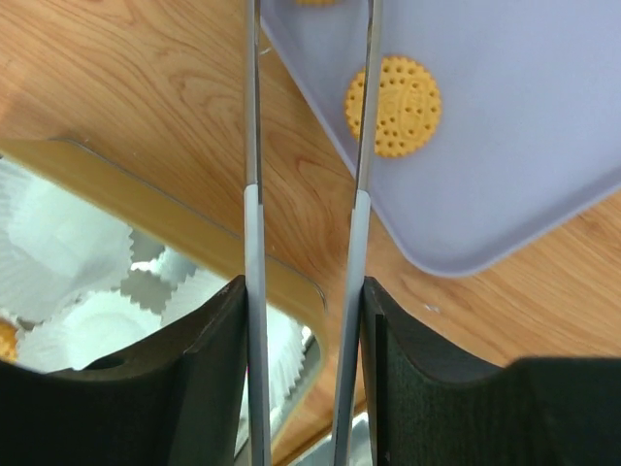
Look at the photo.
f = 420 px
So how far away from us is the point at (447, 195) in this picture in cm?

22.0 cm

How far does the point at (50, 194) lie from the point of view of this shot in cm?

21.5 cm

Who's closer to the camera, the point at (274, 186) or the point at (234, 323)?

The point at (234, 323)

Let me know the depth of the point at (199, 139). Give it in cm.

22.0 cm

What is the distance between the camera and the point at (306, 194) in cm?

22.5 cm

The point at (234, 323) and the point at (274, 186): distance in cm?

12.8 cm

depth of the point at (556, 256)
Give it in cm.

22.9 cm

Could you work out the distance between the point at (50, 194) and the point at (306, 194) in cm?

13.0 cm

